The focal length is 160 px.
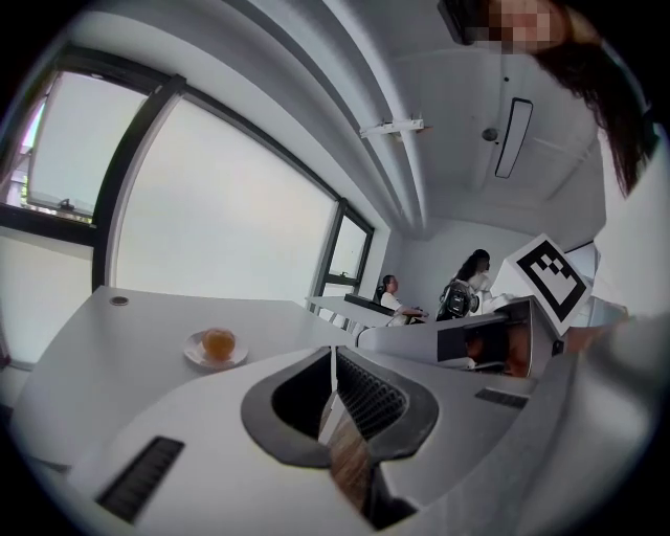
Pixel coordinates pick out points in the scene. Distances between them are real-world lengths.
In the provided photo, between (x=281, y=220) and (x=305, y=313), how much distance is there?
776mm

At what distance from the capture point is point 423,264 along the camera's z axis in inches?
106.34

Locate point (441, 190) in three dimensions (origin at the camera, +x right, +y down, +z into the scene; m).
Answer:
(2.138, -1.581, 2.644)

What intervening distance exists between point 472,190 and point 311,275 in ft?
11.19

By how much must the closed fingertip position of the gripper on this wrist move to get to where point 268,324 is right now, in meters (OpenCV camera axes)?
(-0.249, 0.149, 0.420)

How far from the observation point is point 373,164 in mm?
1240

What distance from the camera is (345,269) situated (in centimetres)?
205.0

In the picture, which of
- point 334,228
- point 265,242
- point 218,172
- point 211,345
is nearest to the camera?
point 211,345

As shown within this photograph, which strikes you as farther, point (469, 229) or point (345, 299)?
point (469, 229)

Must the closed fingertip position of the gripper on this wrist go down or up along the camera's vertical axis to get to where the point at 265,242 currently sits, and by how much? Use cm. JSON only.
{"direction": "up", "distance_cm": 24.6}

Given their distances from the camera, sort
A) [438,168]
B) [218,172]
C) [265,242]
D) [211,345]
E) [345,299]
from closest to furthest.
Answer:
[211,345] < [218,172] < [265,242] < [345,299] < [438,168]

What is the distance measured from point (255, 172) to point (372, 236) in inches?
69.78

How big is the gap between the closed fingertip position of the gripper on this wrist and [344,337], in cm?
54.2

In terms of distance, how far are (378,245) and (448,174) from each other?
2000 millimetres

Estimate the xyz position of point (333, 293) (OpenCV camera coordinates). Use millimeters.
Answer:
(-20, 315, 1935)

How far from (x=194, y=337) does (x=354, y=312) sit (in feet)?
3.15

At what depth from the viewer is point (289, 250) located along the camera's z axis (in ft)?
4.29

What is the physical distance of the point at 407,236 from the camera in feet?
9.34

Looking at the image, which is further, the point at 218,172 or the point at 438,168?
the point at 438,168

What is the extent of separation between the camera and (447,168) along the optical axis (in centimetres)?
213.6

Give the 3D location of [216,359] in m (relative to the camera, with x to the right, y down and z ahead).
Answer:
(-0.250, 0.193, 0.259)

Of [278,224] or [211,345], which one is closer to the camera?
[211,345]

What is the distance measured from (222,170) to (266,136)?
0.37m

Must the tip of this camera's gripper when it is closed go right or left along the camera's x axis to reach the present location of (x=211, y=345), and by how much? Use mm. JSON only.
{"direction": "left", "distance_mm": 255}

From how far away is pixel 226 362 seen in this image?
267 millimetres

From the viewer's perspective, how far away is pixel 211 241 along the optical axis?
80.5cm

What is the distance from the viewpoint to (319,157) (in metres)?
1.00
